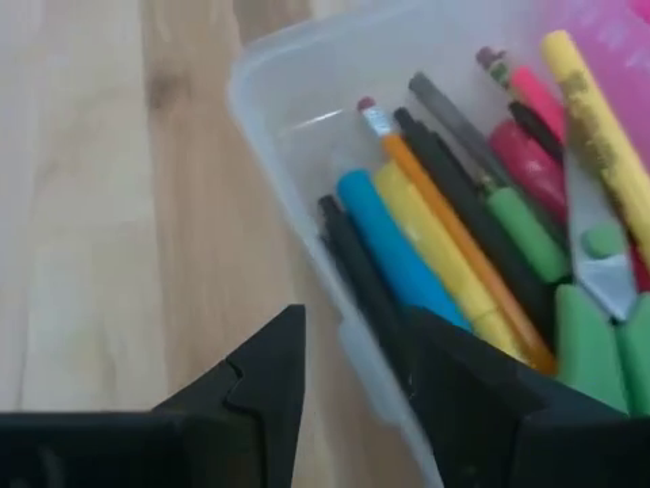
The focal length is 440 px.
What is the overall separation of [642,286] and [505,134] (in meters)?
0.066

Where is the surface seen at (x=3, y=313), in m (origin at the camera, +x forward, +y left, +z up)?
(0.140, 0.105, -0.023)

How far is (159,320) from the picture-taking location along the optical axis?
0.142 metres

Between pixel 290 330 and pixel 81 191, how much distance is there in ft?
0.379

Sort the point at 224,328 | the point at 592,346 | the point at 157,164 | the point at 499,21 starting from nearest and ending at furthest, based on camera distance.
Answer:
1. the point at 592,346
2. the point at 224,328
3. the point at 157,164
4. the point at 499,21

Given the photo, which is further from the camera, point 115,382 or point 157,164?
point 157,164

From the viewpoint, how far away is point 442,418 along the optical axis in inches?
3.27

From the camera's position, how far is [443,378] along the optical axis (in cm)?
8.2

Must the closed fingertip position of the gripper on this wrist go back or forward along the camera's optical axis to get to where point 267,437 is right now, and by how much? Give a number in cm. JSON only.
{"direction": "back", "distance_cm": 4.7}

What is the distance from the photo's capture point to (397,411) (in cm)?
13.2

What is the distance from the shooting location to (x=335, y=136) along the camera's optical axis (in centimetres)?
17.5

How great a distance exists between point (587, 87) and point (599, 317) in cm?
7.9

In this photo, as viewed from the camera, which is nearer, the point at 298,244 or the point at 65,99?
the point at 298,244

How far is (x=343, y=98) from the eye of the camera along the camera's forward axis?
0.183 m

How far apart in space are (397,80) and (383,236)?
0.079 m

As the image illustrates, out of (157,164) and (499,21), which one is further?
(499,21)

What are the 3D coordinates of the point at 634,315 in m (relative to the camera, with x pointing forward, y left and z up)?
(0.121, -0.084, -0.019)

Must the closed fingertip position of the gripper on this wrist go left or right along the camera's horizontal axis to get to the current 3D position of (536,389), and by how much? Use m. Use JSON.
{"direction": "right", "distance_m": 0.024}

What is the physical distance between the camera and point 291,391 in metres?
0.080

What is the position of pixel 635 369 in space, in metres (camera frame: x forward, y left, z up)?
(0.115, -0.081, -0.033)

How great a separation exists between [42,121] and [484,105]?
0.178 meters

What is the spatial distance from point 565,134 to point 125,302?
0.160 meters

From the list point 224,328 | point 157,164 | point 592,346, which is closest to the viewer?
point 592,346

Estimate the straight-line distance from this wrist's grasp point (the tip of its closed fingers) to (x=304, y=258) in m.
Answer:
0.049

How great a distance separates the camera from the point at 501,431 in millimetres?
63

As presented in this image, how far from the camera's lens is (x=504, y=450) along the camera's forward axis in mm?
62

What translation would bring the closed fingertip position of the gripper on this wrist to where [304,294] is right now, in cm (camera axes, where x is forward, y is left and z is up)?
(3.8, 1.5, 0.2)
